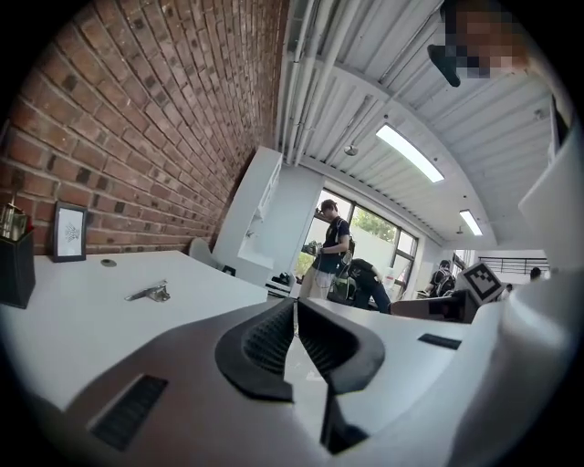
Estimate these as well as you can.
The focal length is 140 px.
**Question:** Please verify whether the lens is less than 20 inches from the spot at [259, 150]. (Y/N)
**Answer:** N

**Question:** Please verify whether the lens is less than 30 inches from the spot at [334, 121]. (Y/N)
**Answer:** N

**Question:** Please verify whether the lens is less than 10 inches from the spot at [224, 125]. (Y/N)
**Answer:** N

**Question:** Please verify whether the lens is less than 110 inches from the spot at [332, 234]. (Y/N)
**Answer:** Y

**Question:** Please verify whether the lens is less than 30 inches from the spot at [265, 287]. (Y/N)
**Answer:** N

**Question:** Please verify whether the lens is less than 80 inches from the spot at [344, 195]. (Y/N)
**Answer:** N

